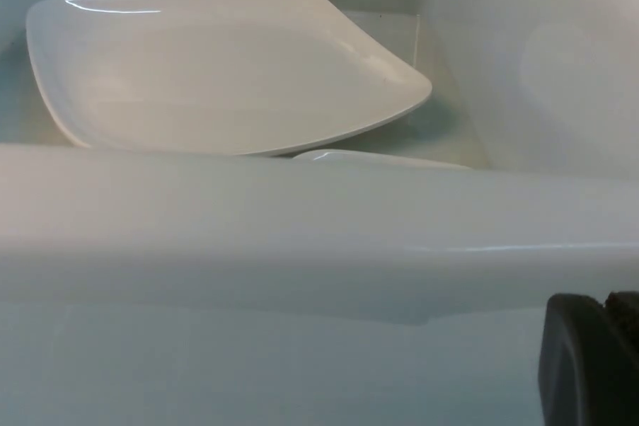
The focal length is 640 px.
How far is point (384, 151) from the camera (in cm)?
40.5
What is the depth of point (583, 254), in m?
0.126
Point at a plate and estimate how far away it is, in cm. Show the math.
Pixel: (235, 71)
Opposite edges: (39, 87), (397, 57)
Size in the image = √((397 − 39)² + (87 − 57)²) = 359 px
Physical size ≈ 24.8 cm
Distance = focal length × physical size / size in the image = 640 × 24.8 / 359 = 44.2 cm
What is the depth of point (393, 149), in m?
0.406
